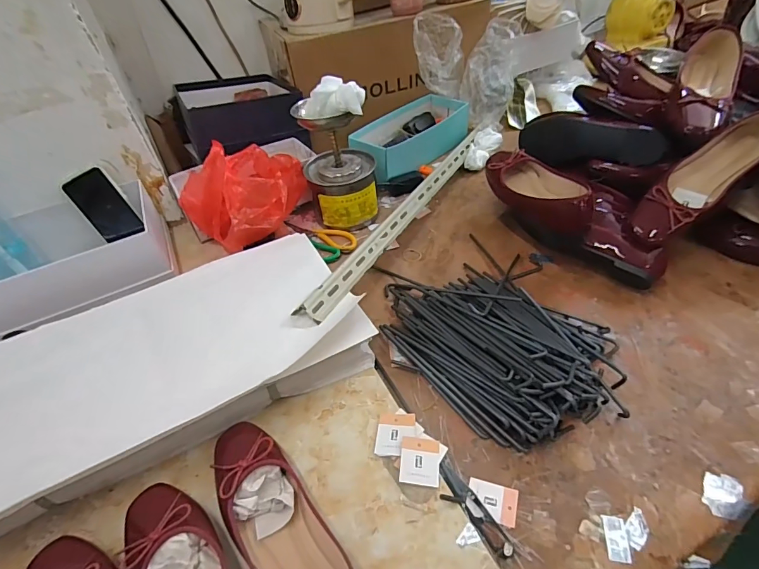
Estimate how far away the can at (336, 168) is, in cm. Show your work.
Opposite edges: (323, 76), (346, 230)
Actual span across the view ≈ 28.9 cm
Span in the image = √((346 − 323)² + (230 − 76)²) = 156 px
Focal length ≈ 410 px
Depth = focal length × actual span ÷ span in the image = 410 × 28.9 ÷ 156 = 76.0 cm
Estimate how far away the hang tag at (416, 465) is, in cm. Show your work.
Opposite edges: (419, 437), (419, 486)
Actual span across the view ≈ 5.6 cm
Span in the image = 486 − 437 = 49 px
Depth = focal length × actual span ÷ span in the image = 410 × 5.6 ÷ 49 = 46.9 cm
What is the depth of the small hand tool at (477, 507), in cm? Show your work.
Opposite edges: (439, 465), (512, 556)
Actual span across the view ≈ 12.3 cm
Span in the image = √((512 − 439)² + (556 − 465)²) = 117 px
Depth = focal length × actual span ÷ span in the image = 410 × 12.3 ÷ 117 = 43.1 cm
